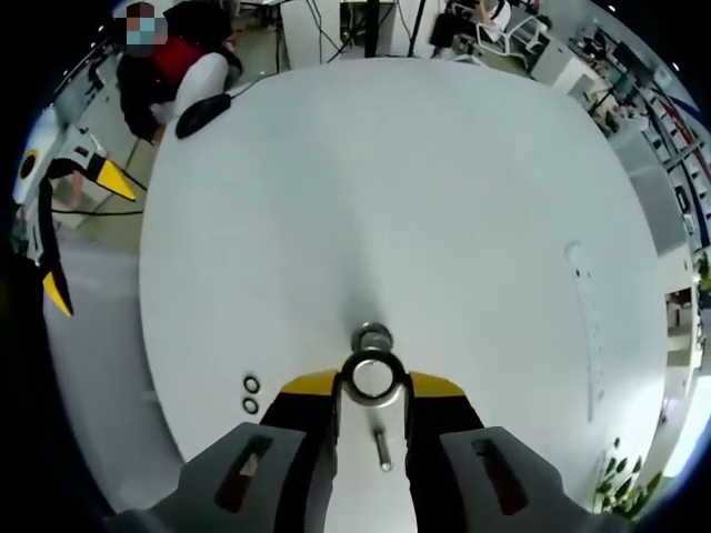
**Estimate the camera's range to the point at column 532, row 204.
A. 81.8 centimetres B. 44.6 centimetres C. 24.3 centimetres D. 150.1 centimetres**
C

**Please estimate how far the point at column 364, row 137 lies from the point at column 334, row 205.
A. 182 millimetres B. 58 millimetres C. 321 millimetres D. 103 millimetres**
D

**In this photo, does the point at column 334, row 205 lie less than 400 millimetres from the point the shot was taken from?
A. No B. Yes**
B

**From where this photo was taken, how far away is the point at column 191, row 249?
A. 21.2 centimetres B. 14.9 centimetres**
A

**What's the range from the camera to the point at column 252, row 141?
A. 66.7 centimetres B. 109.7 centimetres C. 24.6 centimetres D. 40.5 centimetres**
C

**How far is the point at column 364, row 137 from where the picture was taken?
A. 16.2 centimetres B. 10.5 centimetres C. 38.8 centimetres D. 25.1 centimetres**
D

